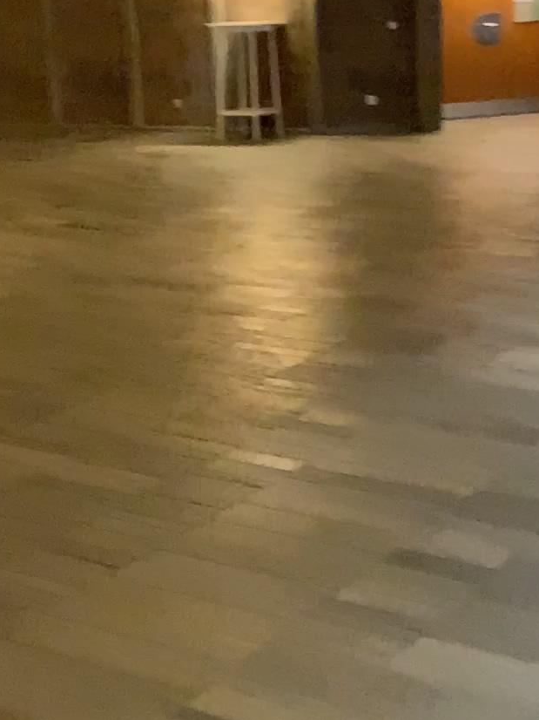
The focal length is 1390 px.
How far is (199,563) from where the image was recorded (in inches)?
148

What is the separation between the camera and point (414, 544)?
3828mm

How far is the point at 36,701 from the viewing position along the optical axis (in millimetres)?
3066

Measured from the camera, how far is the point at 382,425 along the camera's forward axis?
479 centimetres
